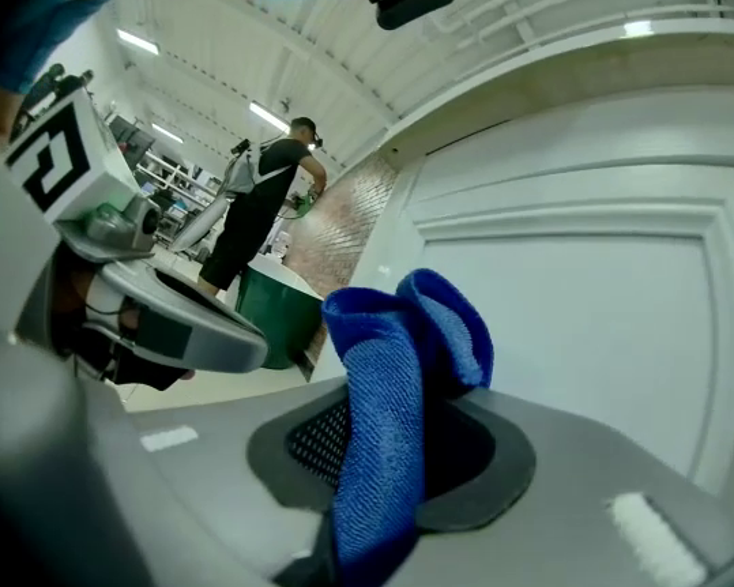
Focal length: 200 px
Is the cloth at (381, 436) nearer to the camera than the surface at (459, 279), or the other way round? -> The cloth at (381, 436).
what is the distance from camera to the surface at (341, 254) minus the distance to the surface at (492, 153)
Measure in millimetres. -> 1521 millimeters.
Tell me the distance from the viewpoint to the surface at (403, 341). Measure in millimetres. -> 87 millimeters.
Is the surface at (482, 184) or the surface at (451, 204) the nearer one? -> The surface at (482, 184).
